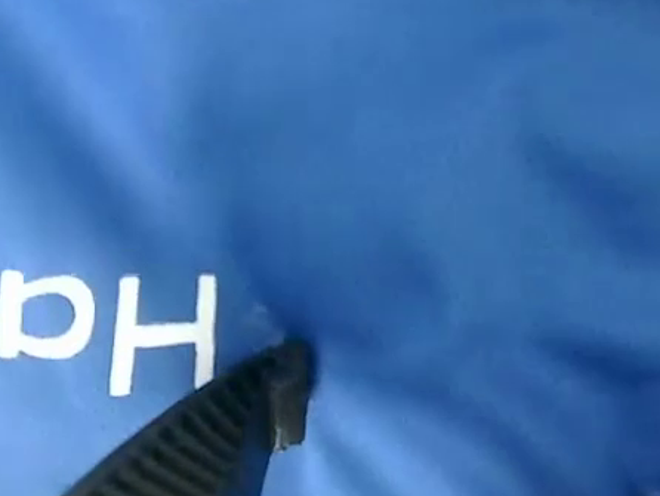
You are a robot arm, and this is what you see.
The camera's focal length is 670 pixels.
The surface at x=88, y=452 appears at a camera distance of 13.4 cm.
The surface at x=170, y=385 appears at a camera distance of 13.0 cm.
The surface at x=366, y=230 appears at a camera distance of 11.8 cm.
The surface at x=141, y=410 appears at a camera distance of 13.1 cm.
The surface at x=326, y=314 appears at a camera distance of 12.4 cm.
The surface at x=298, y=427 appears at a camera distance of 12.3 cm.
